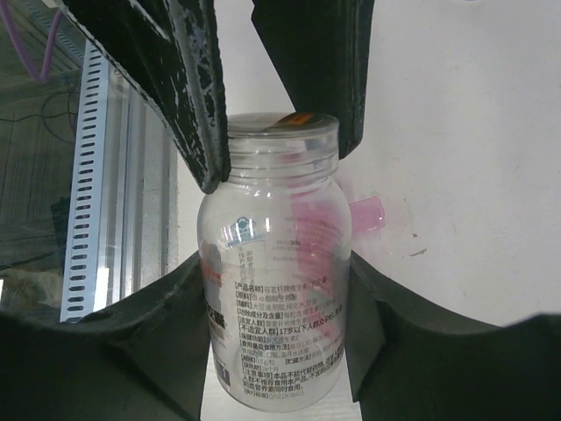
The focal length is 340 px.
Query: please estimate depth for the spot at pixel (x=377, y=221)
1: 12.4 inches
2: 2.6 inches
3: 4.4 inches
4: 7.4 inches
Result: 1
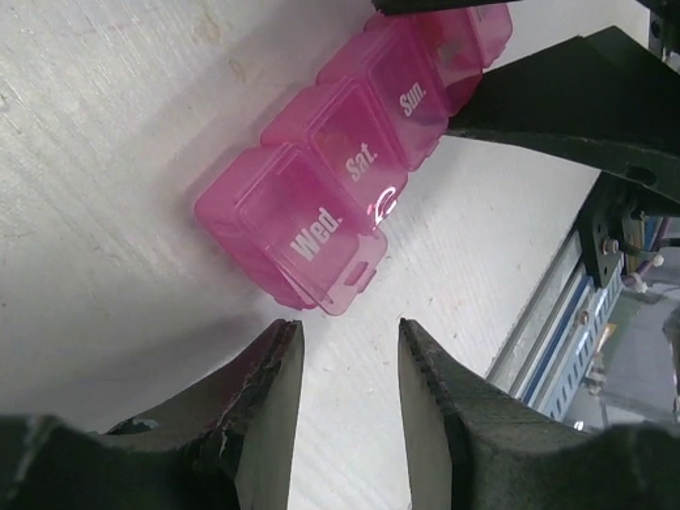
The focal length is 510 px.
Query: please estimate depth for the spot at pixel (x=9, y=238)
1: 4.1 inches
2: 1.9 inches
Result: 1
